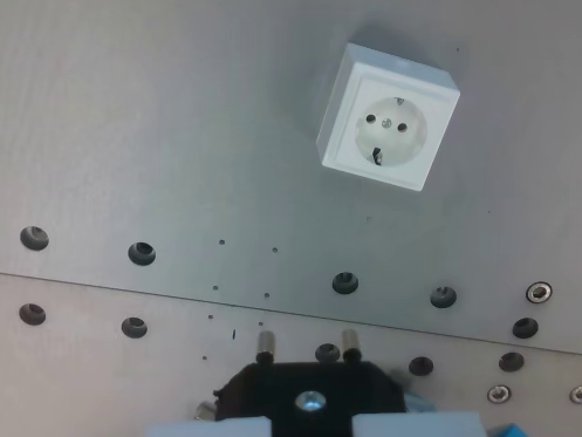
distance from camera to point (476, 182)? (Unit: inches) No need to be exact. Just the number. 18
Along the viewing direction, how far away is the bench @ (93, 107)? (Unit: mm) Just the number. 435
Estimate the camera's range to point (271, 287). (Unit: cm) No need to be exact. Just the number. 49
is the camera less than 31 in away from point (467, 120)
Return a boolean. true
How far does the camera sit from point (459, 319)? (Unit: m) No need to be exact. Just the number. 0.50
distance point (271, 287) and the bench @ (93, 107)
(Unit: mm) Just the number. 165
